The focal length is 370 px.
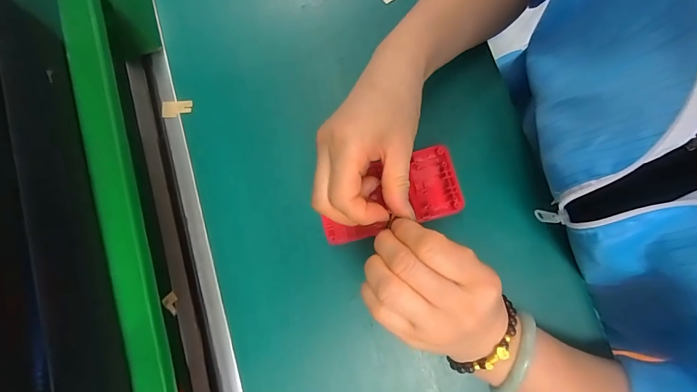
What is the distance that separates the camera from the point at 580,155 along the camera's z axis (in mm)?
226

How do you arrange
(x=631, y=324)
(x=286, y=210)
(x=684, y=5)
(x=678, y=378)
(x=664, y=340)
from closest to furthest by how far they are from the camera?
(x=684, y=5) → (x=678, y=378) → (x=664, y=340) → (x=631, y=324) → (x=286, y=210)

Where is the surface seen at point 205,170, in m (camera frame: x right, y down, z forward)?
(-0.225, -0.040, 0.578)

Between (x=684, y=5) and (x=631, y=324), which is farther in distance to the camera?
(x=631, y=324)

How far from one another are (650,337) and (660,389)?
68mm

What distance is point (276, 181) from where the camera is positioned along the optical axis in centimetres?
60.9

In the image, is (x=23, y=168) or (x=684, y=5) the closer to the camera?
(x=684, y=5)

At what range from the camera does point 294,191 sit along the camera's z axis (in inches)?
24.24

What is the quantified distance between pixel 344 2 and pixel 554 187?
0.381 metres

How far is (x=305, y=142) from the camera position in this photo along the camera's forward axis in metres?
0.602

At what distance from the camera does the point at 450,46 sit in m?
0.293

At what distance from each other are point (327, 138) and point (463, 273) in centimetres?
11.4

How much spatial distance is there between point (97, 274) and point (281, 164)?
38.0 centimetres

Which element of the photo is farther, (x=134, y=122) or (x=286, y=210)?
(x=286, y=210)

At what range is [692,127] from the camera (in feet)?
0.555

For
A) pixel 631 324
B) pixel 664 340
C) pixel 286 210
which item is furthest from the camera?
pixel 286 210

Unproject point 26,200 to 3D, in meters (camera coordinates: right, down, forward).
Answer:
(-0.188, 0.002, 0.216)

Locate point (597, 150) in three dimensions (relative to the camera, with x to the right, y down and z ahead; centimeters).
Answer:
(14.9, -2.7, 21.7)

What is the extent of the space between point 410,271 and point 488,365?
0.094 m

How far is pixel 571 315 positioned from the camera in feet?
1.033

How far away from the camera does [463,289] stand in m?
0.203

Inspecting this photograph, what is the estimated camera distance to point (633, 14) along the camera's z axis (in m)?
0.213

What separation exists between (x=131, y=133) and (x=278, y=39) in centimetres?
25.4
